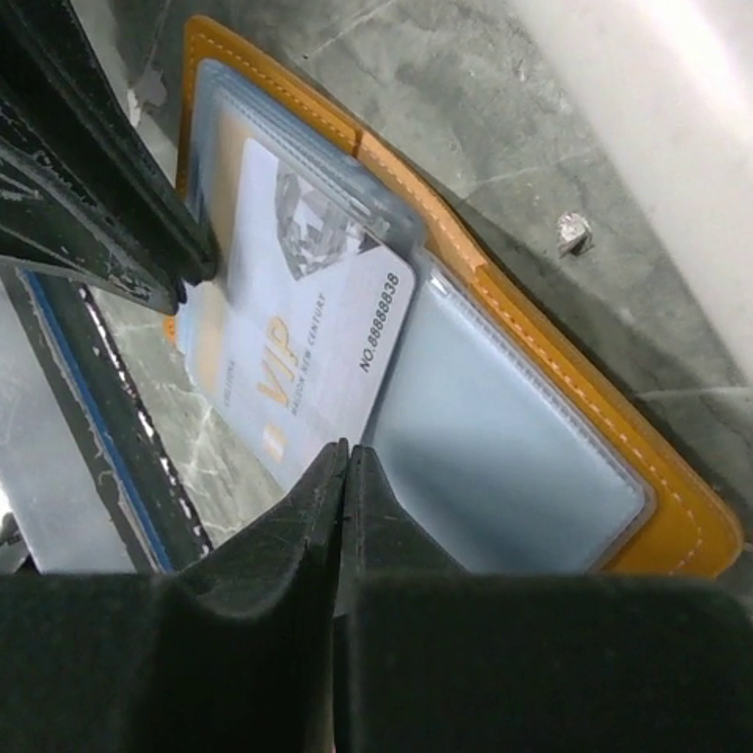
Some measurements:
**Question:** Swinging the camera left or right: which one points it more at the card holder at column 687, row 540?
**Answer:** right

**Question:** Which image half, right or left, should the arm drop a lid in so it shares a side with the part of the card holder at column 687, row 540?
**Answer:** right

